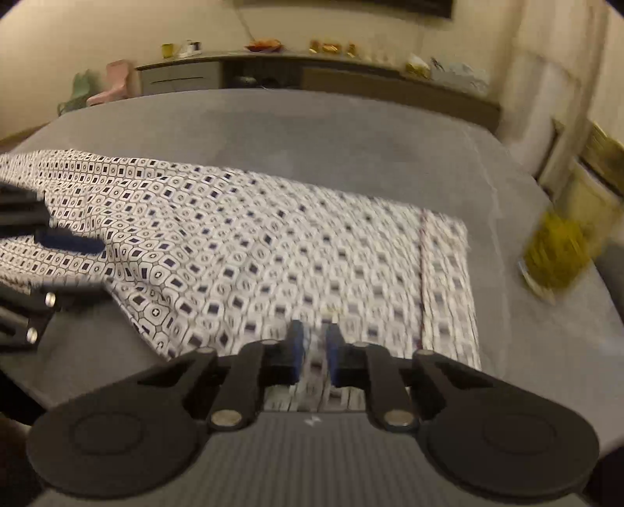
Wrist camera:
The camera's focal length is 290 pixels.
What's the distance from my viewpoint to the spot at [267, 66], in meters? 1.557 meters
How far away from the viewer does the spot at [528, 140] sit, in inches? 52.0 inches
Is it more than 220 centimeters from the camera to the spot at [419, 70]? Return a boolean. False
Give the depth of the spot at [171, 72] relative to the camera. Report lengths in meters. 1.382 meters
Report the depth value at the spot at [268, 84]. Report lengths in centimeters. 164.4 centimeters
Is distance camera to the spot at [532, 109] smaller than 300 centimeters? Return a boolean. True
